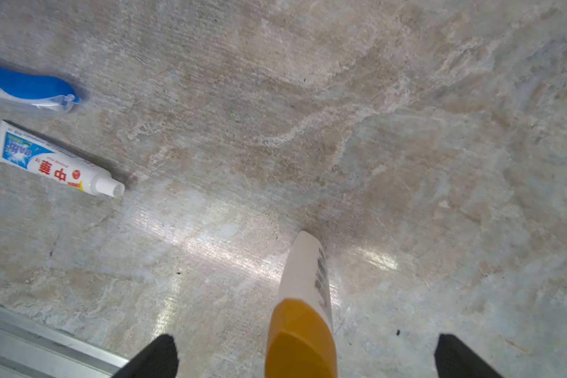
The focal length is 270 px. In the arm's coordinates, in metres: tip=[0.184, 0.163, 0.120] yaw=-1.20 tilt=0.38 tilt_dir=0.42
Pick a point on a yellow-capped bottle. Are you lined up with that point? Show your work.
Yellow-capped bottle: at (300, 366)
Spot straight below the gripper: (312, 348)
Error right in the picture: about -0.004 m
Error up in the picture: about -0.004 m
Picture right, in the arm's axes = (cos(yaw), sin(yaw)) = (cos(-1.20), sin(-1.20)) = (0.362, -0.932)
Picture up, in the arm's axes = (-sin(yaw), cos(yaw)) = (0.932, 0.362)
Move = error right * picture right + error up * picture up = -0.004 * (0.362, -0.932) + (-0.004) * (0.932, 0.362) = (-0.005, 0.002) m
Target = tip + move = (0.184, 0.163) + (-0.005, 0.002) = (0.179, 0.165) m
Distance to move = sqrt((-0.005)^2 + 0.002^2) = 0.005 m
Lined up (within 0.02 m)? 0.005 < 0.02, so yes
